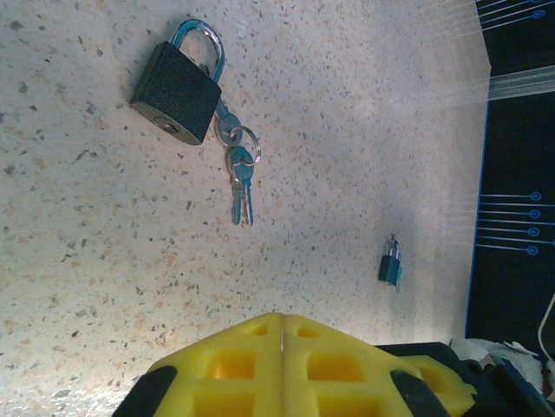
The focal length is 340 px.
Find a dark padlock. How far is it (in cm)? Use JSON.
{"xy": [176, 95], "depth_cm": 13.2}
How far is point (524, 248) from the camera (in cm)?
65.3
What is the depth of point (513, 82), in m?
0.73
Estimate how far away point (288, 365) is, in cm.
6.5
